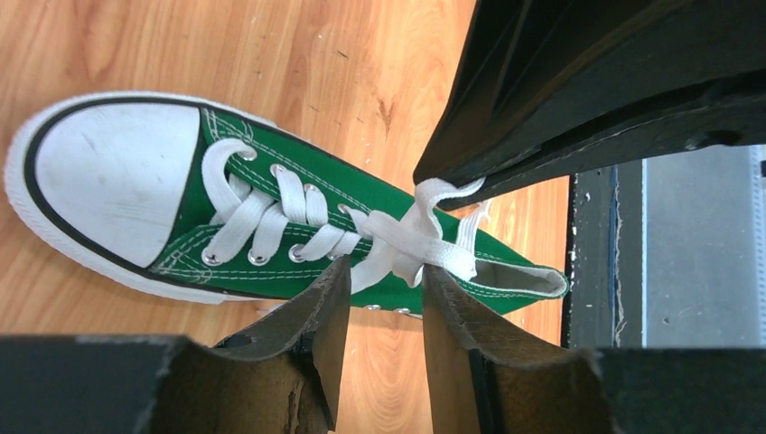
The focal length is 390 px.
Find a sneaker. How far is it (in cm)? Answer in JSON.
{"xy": [179, 194], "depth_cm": 15.4}
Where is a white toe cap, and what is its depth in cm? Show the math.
Pixel: (116, 154)
Opposite edges: (91, 240), (130, 103)
Span in the image = √((130 − 91)² + (240 − 103)²) = 142 px
True span ≈ 5.5 cm
Distance from the camera = focal length × true span / span in the image = 390 × 5.5 / 142 = 15.1 cm
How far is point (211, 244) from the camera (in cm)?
15.3
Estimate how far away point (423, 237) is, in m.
0.136
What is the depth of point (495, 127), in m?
0.107
